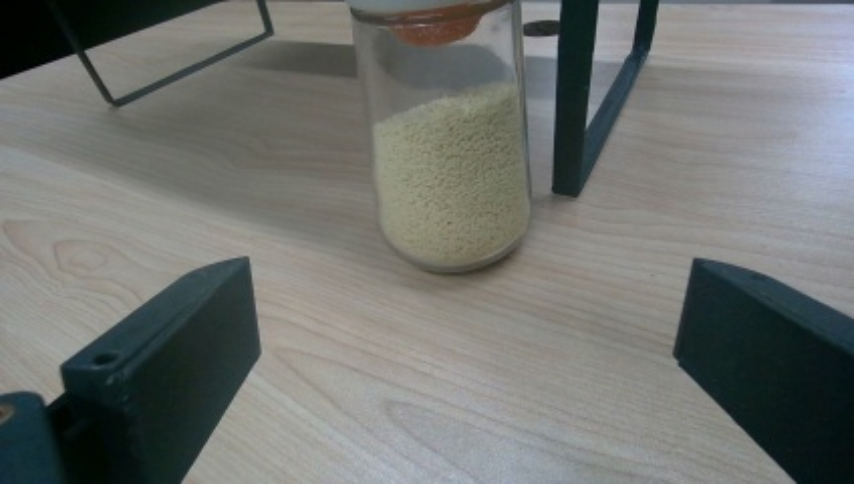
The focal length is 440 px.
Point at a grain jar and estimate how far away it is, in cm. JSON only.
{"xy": [452, 172], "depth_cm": 14.7}
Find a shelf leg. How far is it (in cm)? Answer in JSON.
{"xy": [577, 95], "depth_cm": 17.4}
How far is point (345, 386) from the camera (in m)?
0.147
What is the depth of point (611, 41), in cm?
35.7
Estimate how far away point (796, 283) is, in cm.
15.8
